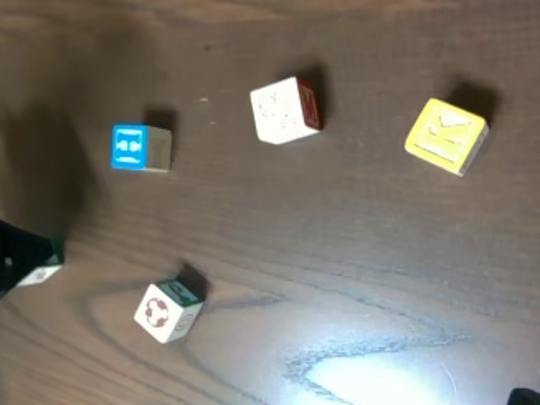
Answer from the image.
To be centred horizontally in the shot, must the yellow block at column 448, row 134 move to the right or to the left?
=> left
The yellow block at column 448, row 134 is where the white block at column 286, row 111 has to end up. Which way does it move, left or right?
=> right
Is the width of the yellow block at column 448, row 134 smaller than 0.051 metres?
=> Yes
